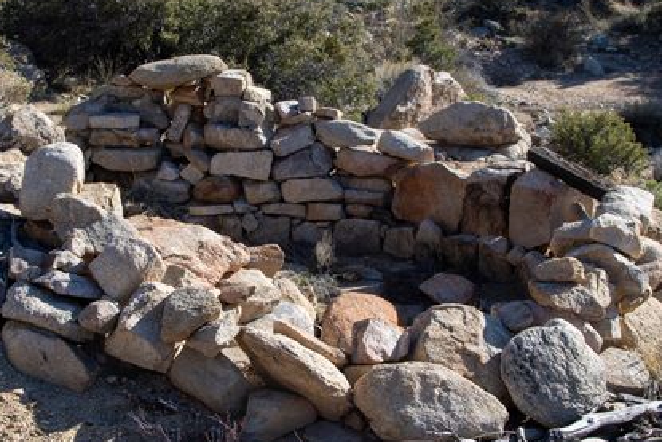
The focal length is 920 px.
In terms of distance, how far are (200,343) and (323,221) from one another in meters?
2.86

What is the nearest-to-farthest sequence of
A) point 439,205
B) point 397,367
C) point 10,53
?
point 397,367
point 439,205
point 10,53

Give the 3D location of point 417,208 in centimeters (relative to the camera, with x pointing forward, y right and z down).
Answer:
(724, 66, -10)

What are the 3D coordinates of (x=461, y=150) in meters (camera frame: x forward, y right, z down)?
(7.40, 1.03, -0.55)

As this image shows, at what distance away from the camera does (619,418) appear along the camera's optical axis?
4660mm

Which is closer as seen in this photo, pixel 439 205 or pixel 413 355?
pixel 413 355

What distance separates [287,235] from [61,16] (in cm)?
739

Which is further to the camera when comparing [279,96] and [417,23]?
[417,23]

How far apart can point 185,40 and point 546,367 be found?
8367mm

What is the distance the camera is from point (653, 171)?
1044 centimetres

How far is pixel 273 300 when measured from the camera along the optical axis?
5332 millimetres

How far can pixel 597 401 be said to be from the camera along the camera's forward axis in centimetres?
470

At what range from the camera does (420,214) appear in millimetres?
7241

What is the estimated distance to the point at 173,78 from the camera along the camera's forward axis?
7137mm

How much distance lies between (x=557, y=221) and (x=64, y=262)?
330cm

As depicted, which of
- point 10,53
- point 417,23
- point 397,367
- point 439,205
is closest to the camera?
point 397,367

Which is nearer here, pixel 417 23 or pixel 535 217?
pixel 535 217

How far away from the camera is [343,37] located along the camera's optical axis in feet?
41.3

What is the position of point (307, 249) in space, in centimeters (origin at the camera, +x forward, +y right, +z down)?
(742, -19, 23)

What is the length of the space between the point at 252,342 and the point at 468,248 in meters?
2.70

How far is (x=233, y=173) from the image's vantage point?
24.0 ft

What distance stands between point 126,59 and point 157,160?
5790 millimetres

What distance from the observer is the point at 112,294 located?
5.07 m
